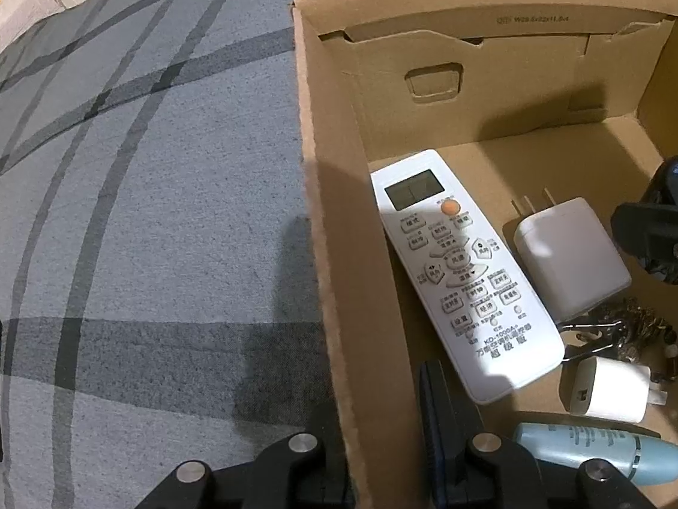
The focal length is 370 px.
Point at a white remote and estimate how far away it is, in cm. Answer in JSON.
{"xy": [498, 334], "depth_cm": 15.0}
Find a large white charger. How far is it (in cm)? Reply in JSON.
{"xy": [575, 266], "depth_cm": 15.4}
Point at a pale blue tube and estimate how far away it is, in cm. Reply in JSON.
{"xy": [645, 459], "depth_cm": 11.9}
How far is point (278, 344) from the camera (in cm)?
18.3
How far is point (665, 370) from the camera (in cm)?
15.1
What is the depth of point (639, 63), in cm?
16.1
